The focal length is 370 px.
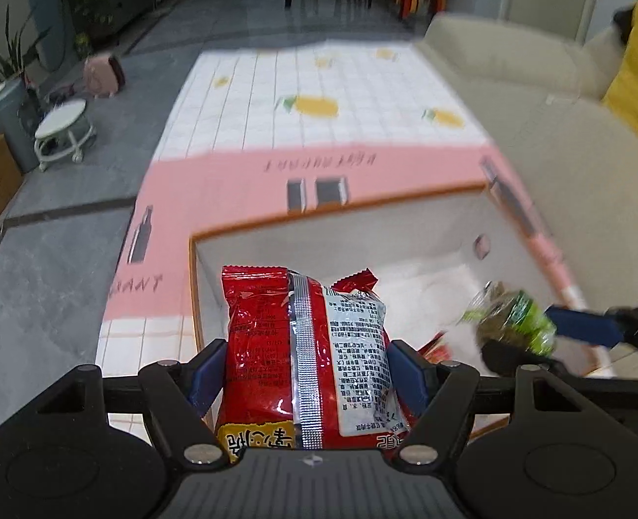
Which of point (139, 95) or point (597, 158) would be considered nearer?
point (597, 158)

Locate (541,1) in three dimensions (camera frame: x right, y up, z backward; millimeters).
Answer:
(1566, 1797, -1725)

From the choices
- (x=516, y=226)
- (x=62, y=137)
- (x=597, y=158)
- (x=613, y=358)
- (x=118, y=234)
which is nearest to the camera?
(x=516, y=226)

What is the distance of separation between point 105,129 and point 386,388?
169.3 cm

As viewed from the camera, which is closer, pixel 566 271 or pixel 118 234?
pixel 566 271

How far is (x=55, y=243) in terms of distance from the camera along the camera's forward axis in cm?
96.3

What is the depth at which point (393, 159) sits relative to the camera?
21.21 inches

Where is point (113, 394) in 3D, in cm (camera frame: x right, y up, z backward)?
(-5.5, -3.6, -8.3)

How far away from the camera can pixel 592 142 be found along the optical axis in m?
0.613

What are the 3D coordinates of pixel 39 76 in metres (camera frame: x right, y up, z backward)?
(-1.837, 1.210, -1.664)

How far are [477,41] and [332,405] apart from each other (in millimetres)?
1030

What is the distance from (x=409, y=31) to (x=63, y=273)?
252.4 centimetres

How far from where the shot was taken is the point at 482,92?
0.730 meters

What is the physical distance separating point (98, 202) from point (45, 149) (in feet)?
1.768

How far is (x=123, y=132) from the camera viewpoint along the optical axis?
4.378 ft

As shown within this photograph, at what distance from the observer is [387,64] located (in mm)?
779

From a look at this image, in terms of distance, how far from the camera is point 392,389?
5.24 inches

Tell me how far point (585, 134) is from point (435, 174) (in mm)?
466

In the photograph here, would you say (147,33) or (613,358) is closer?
(613,358)

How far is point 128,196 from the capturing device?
1.085 meters

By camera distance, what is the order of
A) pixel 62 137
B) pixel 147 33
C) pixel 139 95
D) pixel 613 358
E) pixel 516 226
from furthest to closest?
pixel 147 33
pixel 139 95
pixel 62 137
pixel 613 358
pixel 516 226

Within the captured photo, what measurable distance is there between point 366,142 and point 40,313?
0.952 meters

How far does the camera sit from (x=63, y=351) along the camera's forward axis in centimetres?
74.8
